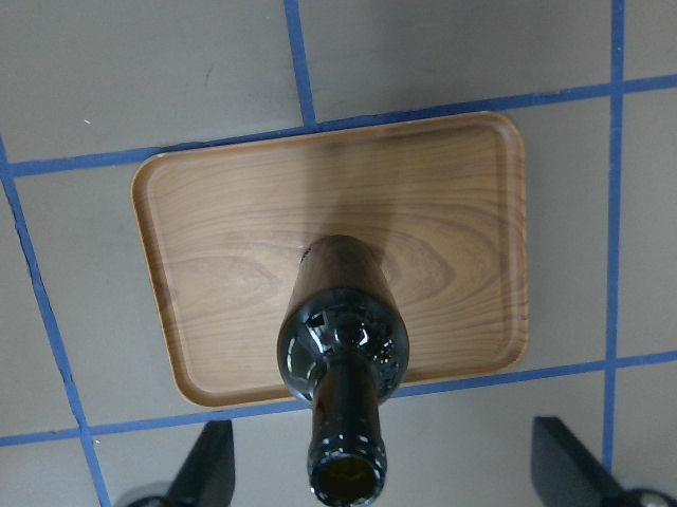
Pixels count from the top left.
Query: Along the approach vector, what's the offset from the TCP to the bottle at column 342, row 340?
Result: 83 mm.
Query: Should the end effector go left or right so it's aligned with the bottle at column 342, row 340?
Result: Left.
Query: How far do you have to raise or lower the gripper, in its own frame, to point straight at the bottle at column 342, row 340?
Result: 6 mm up.
